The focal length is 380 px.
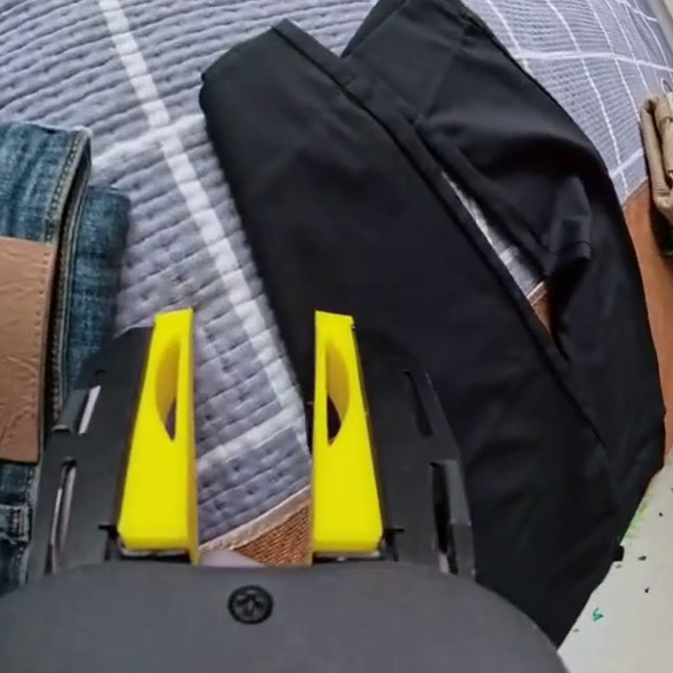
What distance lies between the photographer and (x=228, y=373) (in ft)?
1.217

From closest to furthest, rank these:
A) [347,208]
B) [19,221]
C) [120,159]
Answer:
1. [19,221]
2. [120,159]
3. [347,208]

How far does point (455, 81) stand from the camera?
1.667 feet

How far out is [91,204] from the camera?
26.5 cm

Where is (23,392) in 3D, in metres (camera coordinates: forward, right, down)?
(0.226, -0.243, 0.049)

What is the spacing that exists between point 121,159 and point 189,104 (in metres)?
0.097

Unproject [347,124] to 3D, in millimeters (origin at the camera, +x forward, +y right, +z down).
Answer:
(416, 22, -254)

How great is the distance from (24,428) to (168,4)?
48.7 centimetres

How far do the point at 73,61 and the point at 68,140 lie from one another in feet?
0.464

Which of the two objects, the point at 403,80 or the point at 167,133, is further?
the point at 403,80

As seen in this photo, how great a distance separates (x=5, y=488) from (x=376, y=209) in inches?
18.90

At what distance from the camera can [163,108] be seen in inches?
12.66

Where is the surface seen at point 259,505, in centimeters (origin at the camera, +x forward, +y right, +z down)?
(40.4, -8.2, 19.6)

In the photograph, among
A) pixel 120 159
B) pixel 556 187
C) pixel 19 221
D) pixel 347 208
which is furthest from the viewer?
pixel 556 187

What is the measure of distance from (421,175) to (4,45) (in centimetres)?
54.0

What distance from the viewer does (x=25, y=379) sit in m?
0.226

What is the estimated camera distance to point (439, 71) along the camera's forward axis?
1.614 feet

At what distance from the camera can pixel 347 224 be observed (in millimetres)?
420

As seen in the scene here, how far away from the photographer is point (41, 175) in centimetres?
22.4

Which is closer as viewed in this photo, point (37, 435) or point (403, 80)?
point (37, 435)

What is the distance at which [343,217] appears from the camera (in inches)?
16.42

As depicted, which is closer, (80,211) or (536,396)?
(80,211)

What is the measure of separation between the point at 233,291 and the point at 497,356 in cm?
42.3
